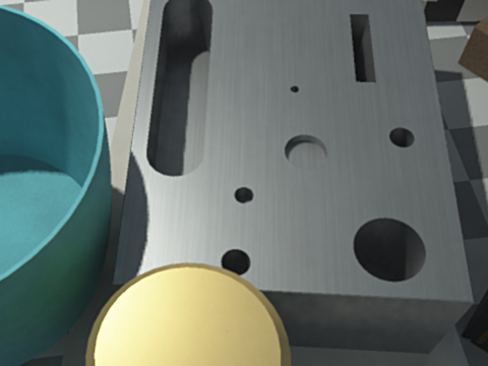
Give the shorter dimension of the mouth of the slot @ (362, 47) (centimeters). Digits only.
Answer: 1.1
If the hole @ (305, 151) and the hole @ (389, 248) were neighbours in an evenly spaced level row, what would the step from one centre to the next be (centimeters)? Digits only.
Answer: 6.3
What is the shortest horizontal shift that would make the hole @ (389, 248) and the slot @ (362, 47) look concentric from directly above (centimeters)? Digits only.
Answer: 12.4
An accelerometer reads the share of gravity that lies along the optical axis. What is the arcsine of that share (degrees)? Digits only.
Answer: 58
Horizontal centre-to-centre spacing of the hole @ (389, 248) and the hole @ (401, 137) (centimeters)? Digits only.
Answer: 6.4
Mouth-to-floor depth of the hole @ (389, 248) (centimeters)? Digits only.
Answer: 4.5
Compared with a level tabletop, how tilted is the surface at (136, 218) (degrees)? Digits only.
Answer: 0
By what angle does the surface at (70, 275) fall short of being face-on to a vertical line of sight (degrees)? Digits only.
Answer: 85
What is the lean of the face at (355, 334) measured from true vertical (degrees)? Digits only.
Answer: 0
